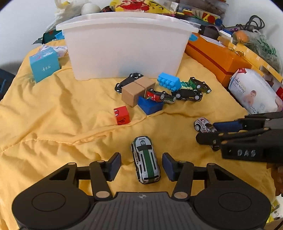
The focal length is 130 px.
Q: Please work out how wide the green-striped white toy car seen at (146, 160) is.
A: 1.1 inches
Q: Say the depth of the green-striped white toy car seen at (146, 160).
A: 5.8 inches
